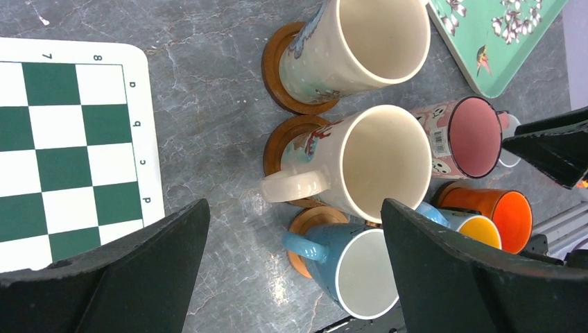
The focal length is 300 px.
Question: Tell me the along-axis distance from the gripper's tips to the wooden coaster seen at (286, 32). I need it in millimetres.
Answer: 255 millimetres.

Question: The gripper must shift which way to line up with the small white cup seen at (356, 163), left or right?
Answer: Right.

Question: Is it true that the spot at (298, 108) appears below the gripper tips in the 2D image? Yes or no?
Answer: No.

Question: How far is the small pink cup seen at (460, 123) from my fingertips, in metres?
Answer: 0.234 metres.

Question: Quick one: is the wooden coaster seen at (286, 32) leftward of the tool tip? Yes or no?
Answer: Yes.

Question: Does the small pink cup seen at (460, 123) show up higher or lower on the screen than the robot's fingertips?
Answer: Higher.

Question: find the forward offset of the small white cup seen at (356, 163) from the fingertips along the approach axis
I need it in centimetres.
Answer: 12.0 centimetres.

